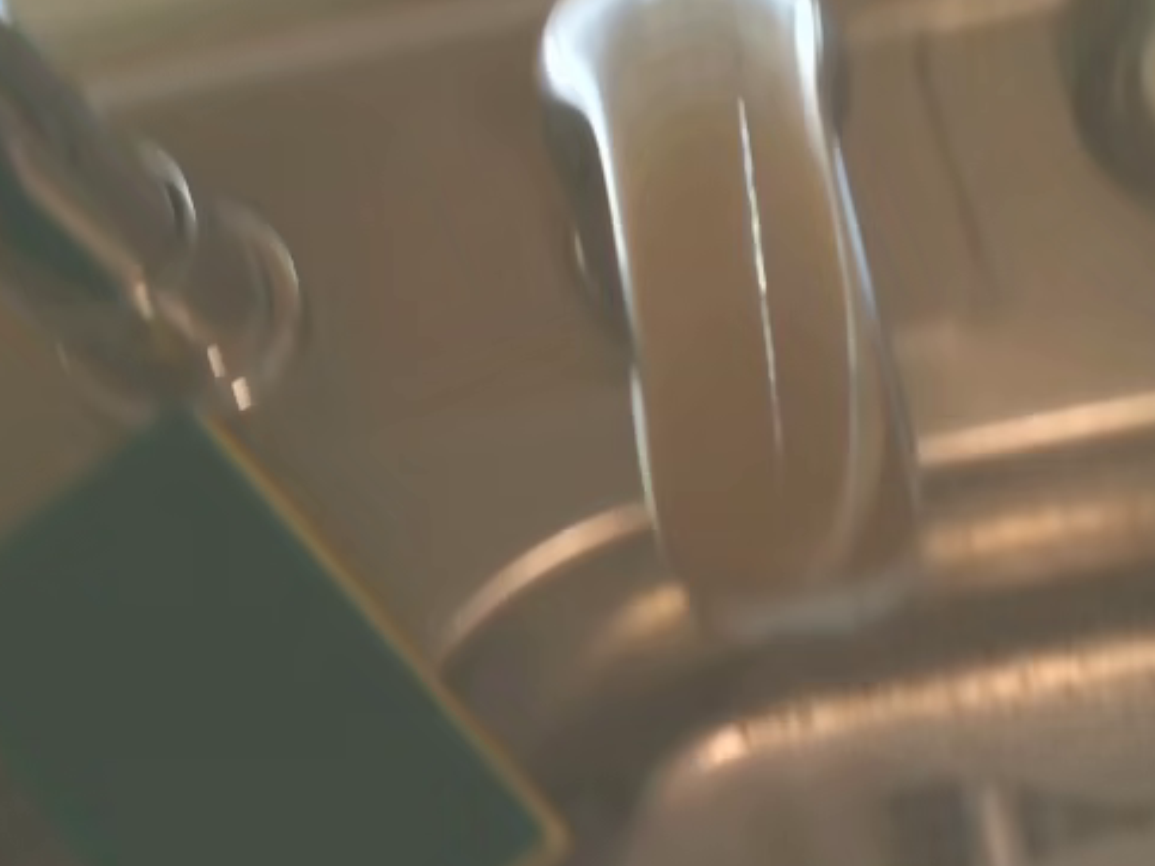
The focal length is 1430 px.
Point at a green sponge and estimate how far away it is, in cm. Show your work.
Pixel: (285, 807)
Opposite edges: (84, 863), (381, 620)
Apparent size = sqrt((381 - 84)^2 + (863 - 620)^2) = 384 px
Actual size: about 6.0 cm
Distance = focal length * actual size / apparent size = 1430 * 6.0 / 384 = 22.3 cm
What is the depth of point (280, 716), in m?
0.234
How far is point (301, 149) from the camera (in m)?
0.289
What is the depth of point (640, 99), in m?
0.223
